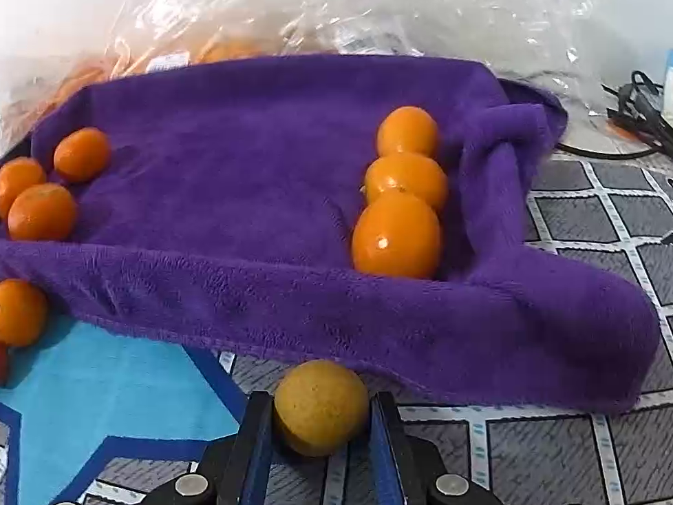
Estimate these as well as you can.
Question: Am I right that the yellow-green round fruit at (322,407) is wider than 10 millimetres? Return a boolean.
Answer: True

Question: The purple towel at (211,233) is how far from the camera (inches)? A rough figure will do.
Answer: 7 inches

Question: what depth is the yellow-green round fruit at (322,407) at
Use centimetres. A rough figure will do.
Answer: 10 centimetres

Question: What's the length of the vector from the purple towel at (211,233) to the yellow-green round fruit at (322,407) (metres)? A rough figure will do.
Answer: 0.11 metres

